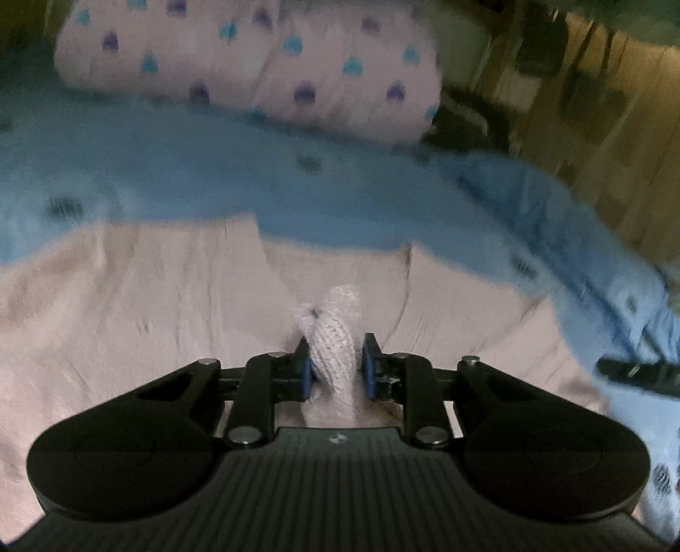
Which one's further back, the blue bedsheet at (170, 178) or the pink knit sweater at (140, 323)?
=> blue bedsheet
Which one's further back, the spot at (480, 118) or the spot at (167, 421)?
=> spot at (480, 118)
Which one's further back, the spot at (590, 111) or the spot at (74, 329)?
=> spot at (590, 111)
Which one's further back, the spot at (499, 103) or the spot at (148, 352)?
=> spot at (499, 103)
Find the depth of the spot at (444, 100). In mm, please. Digits only.
=> 1006
Distance of the spot at (148, 352) relative to the pink knit sweater at (140, 323) in mm? Digits only.
=> 21
